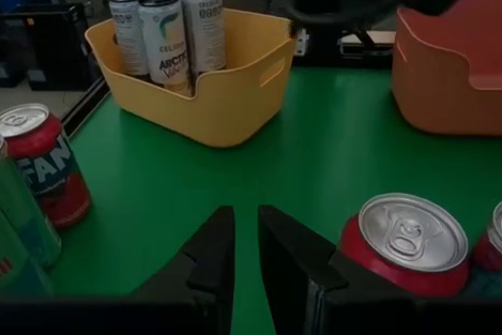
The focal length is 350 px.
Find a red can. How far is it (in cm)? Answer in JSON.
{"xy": [26, 122], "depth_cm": 30.7}
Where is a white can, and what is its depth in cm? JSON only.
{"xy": [161, 15], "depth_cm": 42.0}
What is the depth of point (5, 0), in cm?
266.3
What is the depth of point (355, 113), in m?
0.50
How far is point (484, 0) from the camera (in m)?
0.48
